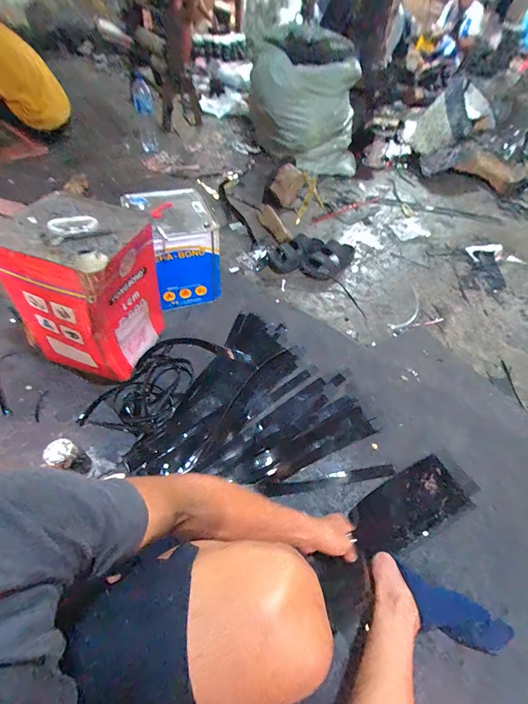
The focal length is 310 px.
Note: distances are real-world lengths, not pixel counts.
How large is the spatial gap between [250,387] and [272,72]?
1.362 meters

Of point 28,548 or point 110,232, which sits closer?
point 28,548

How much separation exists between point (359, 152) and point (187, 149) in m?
0.978

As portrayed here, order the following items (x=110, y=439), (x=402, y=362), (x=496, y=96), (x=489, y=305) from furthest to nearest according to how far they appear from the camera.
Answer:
(x=496, y=96)
(x=489, y=305)
(x=402, y=362)
(x=110, y=439)

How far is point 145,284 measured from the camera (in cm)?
79.4

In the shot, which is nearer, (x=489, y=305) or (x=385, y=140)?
(x=489, y=305)

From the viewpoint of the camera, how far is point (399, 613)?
1.745 ft

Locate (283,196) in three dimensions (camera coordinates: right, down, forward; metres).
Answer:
(0.084, -0.684, 1.365)

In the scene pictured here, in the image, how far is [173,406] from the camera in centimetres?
79.4

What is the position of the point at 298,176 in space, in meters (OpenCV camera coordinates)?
(0.151, -0.768, 1.359)

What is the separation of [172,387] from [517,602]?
0.871 metres

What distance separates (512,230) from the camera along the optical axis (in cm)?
150.4

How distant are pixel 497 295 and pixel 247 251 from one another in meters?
1.018

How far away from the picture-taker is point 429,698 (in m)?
0.540

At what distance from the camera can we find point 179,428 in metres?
0.763

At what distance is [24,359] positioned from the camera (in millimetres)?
801

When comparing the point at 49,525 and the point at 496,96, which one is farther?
the point at 496,96

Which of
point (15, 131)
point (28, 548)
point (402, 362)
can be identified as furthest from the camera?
point (15, 131)

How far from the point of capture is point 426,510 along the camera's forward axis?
0.718m

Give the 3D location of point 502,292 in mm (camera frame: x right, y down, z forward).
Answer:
(968, -241, 1262)

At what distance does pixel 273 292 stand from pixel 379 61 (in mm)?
1594

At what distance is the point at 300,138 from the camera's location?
1552 mm

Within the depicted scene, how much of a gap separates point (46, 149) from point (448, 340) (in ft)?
7.371
